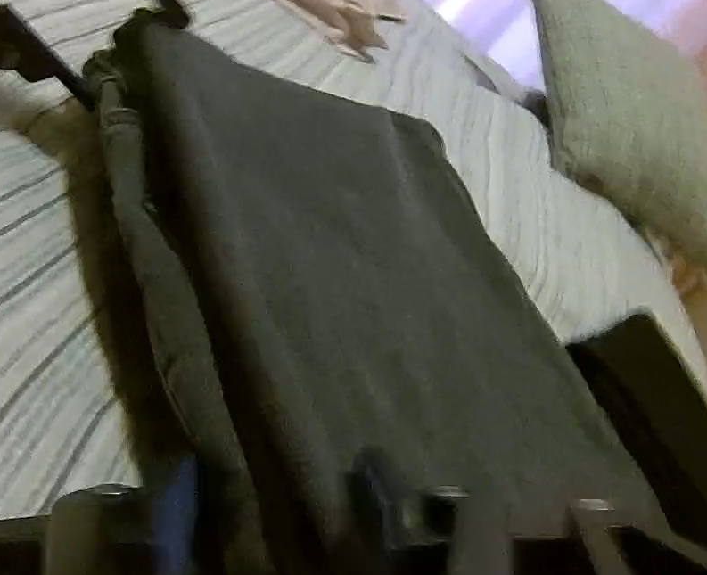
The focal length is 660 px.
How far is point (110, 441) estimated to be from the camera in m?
0.163

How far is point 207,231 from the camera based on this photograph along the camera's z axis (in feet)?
0.556

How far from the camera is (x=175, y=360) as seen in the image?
0.502 feet

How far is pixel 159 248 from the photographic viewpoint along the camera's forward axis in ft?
0.545

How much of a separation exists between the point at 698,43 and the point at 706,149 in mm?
1005

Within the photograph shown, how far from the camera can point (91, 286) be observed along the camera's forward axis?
0.632ft

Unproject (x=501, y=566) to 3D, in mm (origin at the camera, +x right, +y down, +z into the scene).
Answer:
(19, 34, 75)

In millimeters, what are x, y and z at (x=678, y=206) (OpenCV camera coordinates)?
(498, -123, 924)

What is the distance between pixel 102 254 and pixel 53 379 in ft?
0.185

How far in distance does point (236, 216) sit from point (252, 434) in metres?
0.064

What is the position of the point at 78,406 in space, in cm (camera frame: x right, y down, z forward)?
(-7.2, 3.2, 16.3)

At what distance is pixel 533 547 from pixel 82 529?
0.061 meters

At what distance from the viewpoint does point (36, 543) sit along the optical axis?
0.076m

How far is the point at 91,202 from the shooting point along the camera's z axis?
0.218 metres

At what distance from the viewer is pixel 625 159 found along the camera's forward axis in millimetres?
866

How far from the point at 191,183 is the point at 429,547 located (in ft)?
0.404

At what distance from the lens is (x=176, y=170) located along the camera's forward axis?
18.1 centimetres
